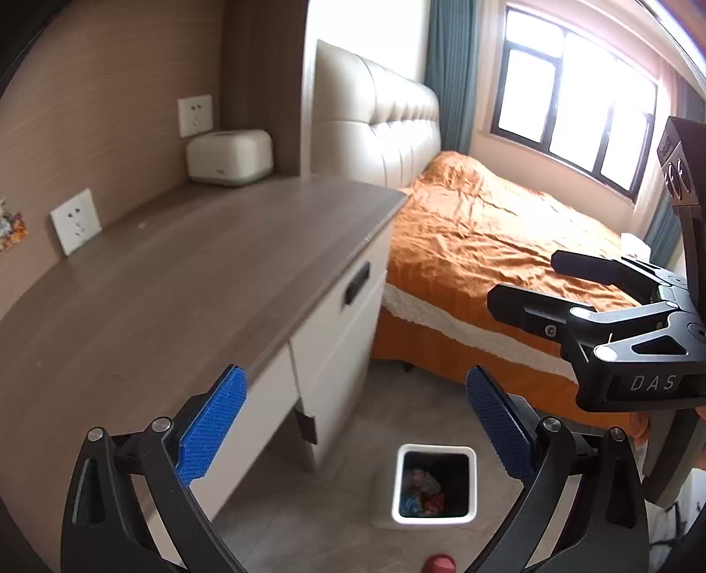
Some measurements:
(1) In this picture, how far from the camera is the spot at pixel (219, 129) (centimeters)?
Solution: 46.6 centimeters.
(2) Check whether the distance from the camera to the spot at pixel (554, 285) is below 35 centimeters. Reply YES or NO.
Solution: NO.
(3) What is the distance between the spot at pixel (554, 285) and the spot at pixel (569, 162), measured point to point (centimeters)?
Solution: 183.7 centimeters.
